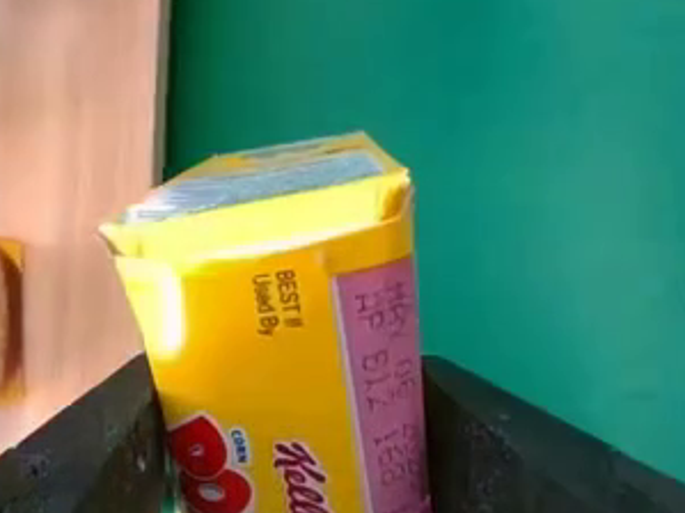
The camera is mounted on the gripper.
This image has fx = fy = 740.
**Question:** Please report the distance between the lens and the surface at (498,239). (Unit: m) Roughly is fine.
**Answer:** 0.33 metres

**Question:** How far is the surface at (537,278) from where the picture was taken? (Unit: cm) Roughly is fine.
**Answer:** 33 centimetres

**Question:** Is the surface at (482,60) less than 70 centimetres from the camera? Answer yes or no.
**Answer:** yes

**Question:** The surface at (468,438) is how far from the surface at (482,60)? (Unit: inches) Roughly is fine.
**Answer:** 11 inches

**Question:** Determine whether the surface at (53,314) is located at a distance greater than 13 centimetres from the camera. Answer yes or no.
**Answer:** yes

